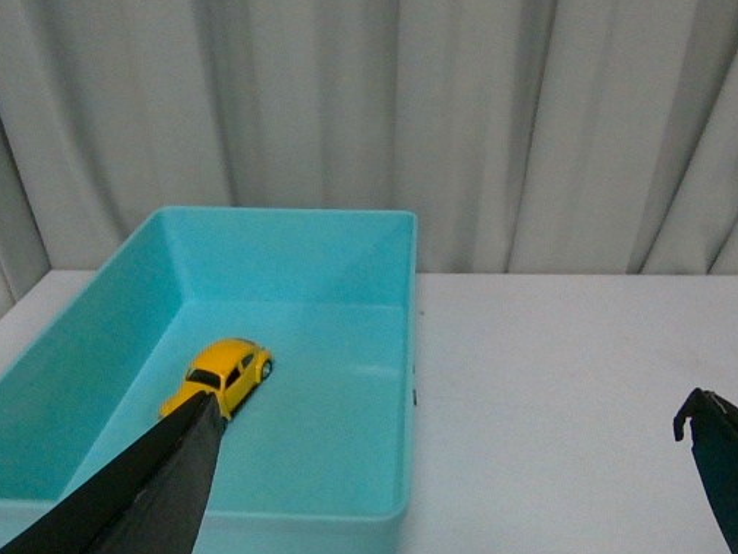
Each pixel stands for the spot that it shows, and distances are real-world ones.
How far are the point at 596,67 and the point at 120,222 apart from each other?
0.470 metres

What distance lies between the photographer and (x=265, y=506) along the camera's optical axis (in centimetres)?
37.7

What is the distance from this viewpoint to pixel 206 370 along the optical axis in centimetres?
41.6

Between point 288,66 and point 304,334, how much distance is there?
0.230 m

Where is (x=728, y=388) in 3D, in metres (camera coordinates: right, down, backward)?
(0.297, 0.092, -0.468)

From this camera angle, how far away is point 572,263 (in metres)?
0.597

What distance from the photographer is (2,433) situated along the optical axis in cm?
33.6

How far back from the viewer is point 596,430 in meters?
0.432

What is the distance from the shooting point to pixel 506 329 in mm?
534

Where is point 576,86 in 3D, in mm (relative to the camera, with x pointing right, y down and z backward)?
(175, -160, -482)

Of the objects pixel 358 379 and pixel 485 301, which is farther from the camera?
pixel 485 301

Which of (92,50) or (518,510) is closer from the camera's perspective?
(518,510)

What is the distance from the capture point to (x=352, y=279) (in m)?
0.539

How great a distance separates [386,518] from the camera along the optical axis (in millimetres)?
240

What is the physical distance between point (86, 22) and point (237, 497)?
395 mm

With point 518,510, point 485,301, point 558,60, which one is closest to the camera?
point 518,510

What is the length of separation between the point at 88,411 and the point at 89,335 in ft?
0.175
